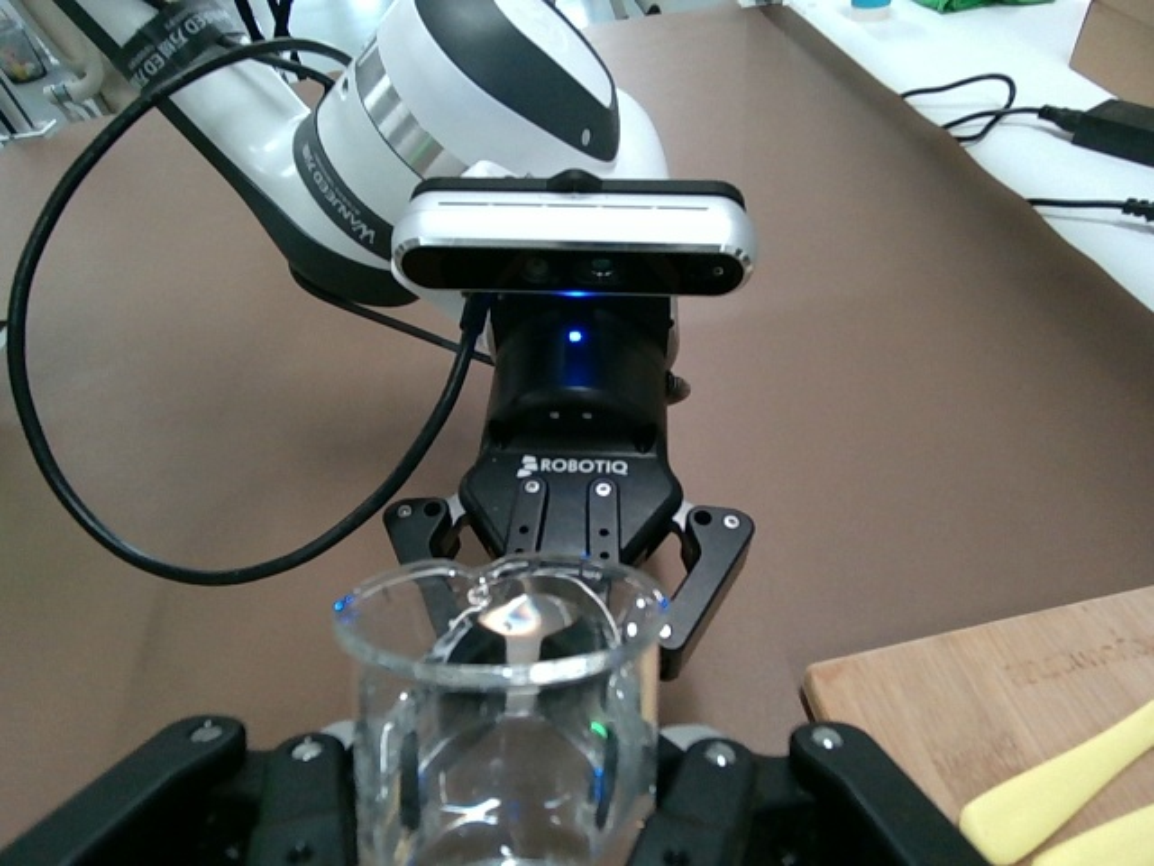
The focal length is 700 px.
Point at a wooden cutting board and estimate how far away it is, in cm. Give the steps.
Pixel: (970, 704)
Edge pixels: (975, 626), (1010, 774)
Span in pixels = √((1010 - 975)² + (774 - 626)²) = 152 px
Actual span ≈ 6.4 cm
Depth = focal length · actual span / span in pixels = 700 · 6.4 / 152 = 29.5 cm
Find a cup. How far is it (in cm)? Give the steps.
Pixel: (507, 738)
Edge pixels: (359, 710), (655, 710)
Span in pixels = 655 - 359 = 296 px
Actual span ≈ 5.1 cm
Depth = focal length · actual span / span in pixels = 700 · 5.1 / 296 = 12.1 cm
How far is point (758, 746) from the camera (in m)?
0.32
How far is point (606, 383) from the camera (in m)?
0.24
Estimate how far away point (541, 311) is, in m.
0.26
